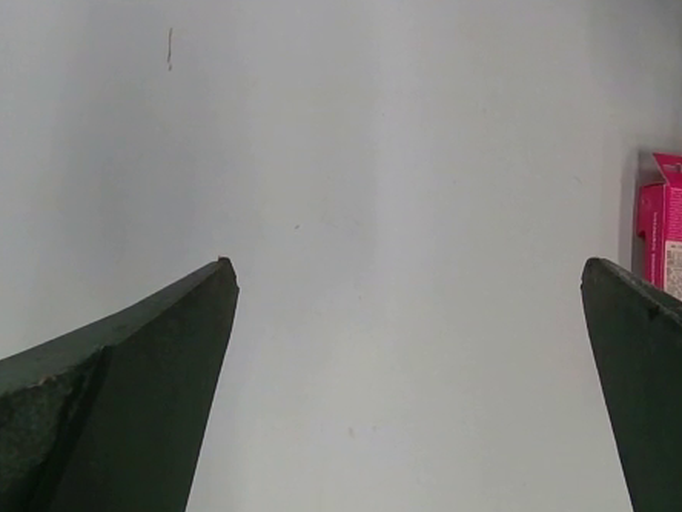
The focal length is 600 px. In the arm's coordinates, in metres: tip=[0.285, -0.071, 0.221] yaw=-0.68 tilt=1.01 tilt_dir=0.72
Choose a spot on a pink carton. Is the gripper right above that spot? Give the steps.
Pink carton: pixel (676, 205)
Going straight down, the gripper lands at: (317, 269)
Gap right in the image ≈ 0.227 m
Gap up in the image ≈ 0.039 m
Image right, in the arm's axes = (cos(yaw), sin(yaw)) = (cos(-0.68), sin(-0.68)) = (0.778, -0.629)
Image up, in the arm's axes = (-sin(yaw), cos(yaw)) = (0.629, 0.778)
Move = gap right * image right + gap up * image up = 0.227 * (0.778, -0.629) + 0.039 * (0.629, 0.778) = (0.201, -0.112) m
New position = tip + move = (0.285, -0.071) + (0.201, -0.112) = (0.486, -0.183) m
Distance to move = sqrt(0.201^2 + (-0.112)^2) = 0.230 m
Lined up (within 0.02 m)? 0.230 >= 0.02, so no
